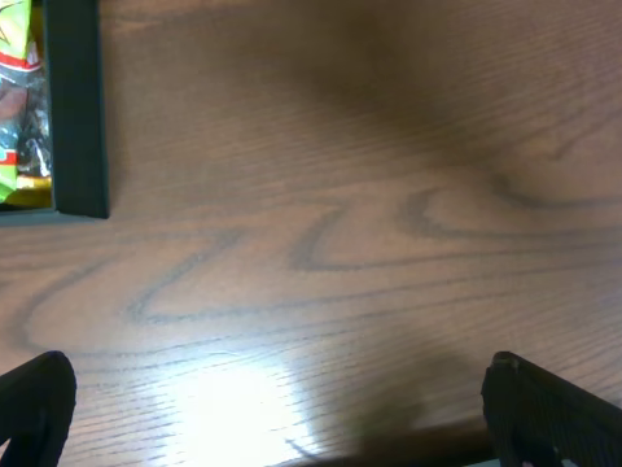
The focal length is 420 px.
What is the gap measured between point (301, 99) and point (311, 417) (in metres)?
0.255

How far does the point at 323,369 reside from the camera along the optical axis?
0.336m

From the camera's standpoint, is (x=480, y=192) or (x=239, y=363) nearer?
(x=239, y=363)

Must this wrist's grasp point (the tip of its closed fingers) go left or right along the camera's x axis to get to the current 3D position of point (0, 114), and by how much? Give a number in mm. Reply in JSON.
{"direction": "left", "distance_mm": 185}

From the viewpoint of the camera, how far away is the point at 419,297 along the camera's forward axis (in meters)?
0.345

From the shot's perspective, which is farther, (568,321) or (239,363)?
(568,321)

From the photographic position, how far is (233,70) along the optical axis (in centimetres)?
33.7

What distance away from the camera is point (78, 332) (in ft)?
1.047

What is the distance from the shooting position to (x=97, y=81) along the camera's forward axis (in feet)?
1.040

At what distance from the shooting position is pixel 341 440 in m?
0.336

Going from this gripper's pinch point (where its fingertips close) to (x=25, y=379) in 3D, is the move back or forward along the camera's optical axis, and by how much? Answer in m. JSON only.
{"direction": "back", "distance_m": 0.020}

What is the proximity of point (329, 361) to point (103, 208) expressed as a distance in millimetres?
214

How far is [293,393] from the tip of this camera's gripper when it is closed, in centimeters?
25.7

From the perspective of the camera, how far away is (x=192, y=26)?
0.334 meters

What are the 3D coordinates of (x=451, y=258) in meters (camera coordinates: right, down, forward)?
(0.113, 0.020, 0.349)

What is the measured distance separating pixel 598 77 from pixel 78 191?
1.372 ft

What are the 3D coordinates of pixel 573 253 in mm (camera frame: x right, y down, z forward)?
(213, 16, 358)

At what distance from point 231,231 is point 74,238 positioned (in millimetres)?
126

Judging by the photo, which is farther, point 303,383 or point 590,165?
point 590,165

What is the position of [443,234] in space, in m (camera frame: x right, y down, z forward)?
(0.106, 0.000, 0.349)

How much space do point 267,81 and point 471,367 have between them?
283 millimetres

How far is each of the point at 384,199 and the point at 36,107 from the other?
0.258m

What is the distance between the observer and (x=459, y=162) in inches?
13.84

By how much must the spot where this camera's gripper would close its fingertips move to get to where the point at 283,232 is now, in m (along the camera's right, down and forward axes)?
(-0.015, -0.035, 0.242)

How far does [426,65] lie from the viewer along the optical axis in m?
0.351
